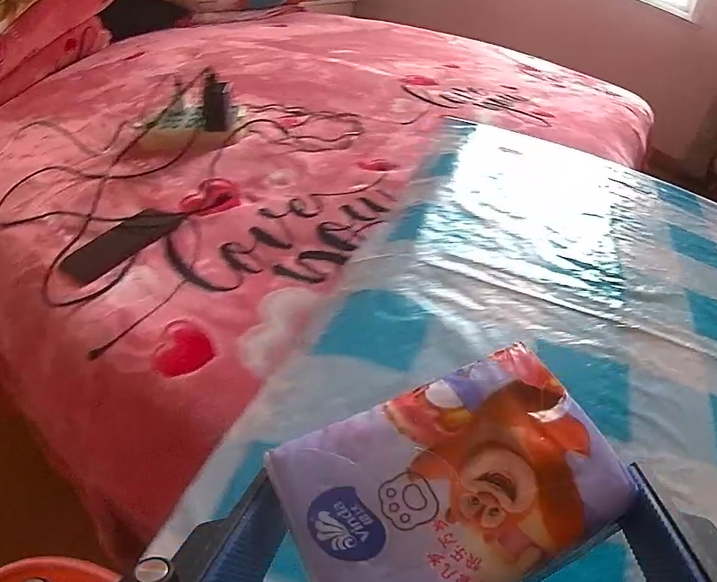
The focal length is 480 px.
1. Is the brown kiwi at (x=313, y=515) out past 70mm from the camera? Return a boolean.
Not in the image
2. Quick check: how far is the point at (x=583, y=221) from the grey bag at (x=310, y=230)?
Not found
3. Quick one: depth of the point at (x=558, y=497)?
Approx. 85mm
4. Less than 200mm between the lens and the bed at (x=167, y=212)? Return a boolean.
False
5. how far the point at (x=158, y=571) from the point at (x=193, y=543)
Approx. 12mm
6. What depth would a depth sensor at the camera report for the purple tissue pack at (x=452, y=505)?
Approx. 87mm
